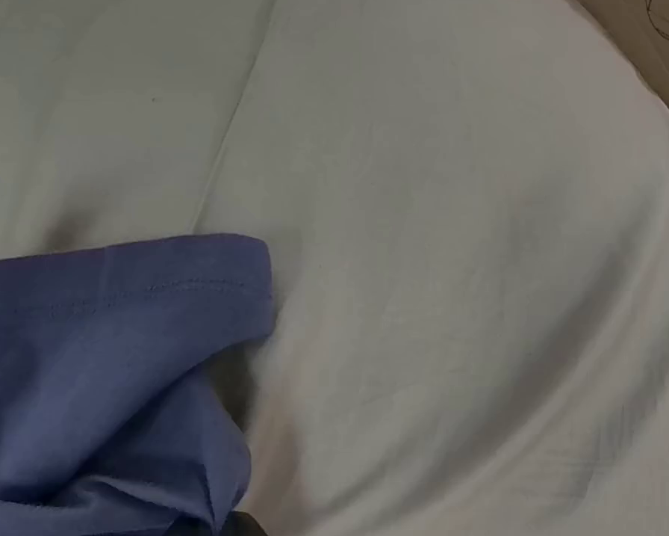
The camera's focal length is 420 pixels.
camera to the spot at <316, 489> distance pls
The camera is 10 cm from the spot at <316, 489>.
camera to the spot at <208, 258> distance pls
The camera is 13 cm from the spot at <208, 258>.
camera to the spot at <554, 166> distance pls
The camera is 20 cm from the spot at <554, 166>.
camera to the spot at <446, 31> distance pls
The camera is 24 cm from the spot at <446, 31>.
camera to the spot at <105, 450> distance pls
The camera is 10 cm from the spot at <105, 450>.
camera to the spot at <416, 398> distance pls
The camera is 12 cm from the spot at <416, 398>.
